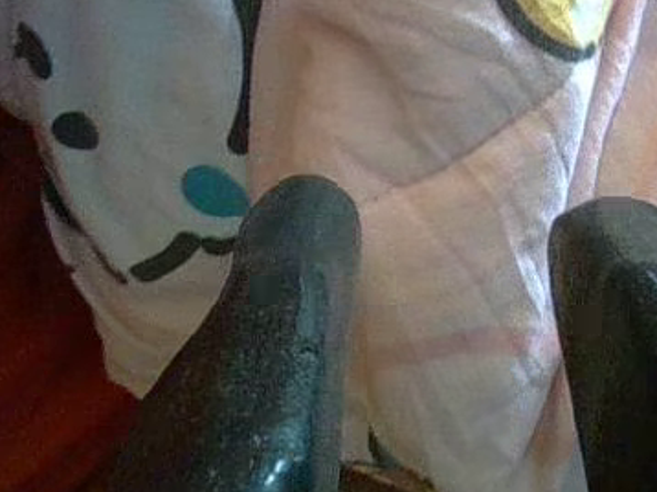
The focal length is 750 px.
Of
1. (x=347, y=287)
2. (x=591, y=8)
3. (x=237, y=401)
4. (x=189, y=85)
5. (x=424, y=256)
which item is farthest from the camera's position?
(x=189, y=85)

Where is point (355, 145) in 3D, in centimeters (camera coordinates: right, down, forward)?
(0.7, -2.6, 18.9)

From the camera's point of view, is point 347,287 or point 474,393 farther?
point 474,393

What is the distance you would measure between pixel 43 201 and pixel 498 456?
0.794ft

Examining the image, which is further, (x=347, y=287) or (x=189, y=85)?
(x=189, y=85)

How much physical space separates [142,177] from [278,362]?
234 millimetres

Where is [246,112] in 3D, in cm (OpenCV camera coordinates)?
(-2.7, -4.4, 24.5)

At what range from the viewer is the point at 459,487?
25.6cm

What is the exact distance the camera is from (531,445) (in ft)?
0.796

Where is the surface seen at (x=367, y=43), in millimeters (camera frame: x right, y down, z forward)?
(9, -48, 174)

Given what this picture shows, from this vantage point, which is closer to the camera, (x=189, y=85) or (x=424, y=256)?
(x=424, y=256)

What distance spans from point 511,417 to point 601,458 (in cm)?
15.4

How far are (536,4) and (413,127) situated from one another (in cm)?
4.1

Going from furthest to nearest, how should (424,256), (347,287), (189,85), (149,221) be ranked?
(149,221) → (189,85) → (424,256) → (347,287)

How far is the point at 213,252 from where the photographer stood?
29.5 cm

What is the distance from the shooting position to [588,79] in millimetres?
178

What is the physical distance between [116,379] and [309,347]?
35.5cm

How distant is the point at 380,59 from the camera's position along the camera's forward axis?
175 millimetres

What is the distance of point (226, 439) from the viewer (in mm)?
59

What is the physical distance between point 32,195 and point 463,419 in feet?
0.767

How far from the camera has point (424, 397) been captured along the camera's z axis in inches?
9.01

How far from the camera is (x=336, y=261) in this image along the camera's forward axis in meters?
0.085

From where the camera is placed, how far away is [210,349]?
0.068m
